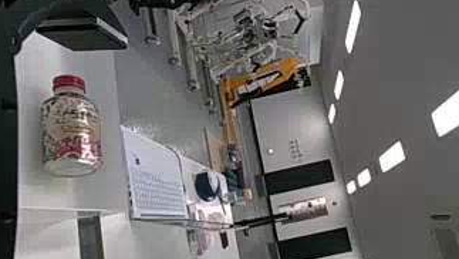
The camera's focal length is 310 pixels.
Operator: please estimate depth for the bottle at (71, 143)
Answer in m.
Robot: Looks like 0.38m.
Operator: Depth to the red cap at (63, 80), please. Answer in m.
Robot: The red cap at (63, 80) sits about 0.41m away.
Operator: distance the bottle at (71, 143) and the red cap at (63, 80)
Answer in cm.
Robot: Straight line: 10cm.
